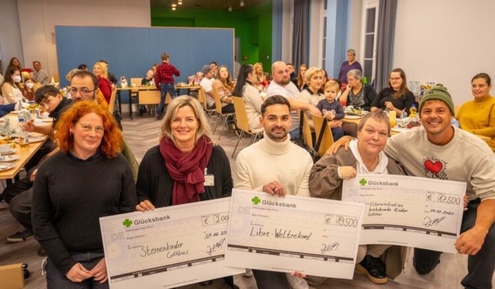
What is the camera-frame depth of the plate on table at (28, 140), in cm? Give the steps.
Edges: (15, 141), (46, 138)
Physical size parallel to the image plane ~ 27.7 cm
Size in pixels = sqrt((46 - 15)**2 + (141 - 138)**2) = 31 px
Focal length ~ 380 px
Distance = focal length * physical size / size in pixels = 380 * 27.7 / 31 = 339.5 cm
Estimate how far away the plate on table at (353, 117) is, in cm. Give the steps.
Edges: (344, 117), (361, 117)
Physical size parallel to the image plane ~ 20.8 cm
Size in pixels = 361 - 344 = 17 px
Distance = focal length * physical size / size in pixels = 380 * 20.8 / 17 = 464.9 cm
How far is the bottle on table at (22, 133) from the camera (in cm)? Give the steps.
Edges: (18, 117), (24, 146)
Physical size parallel to the image plane ~ 25.2 cm
Size in pixels = sqrt((24 - 18)**2 + (146 - 117)**2) = 30 px
Distance = focal length * physical size / size in pixels = 380 * 25.2 / 30 = 319.2 cm
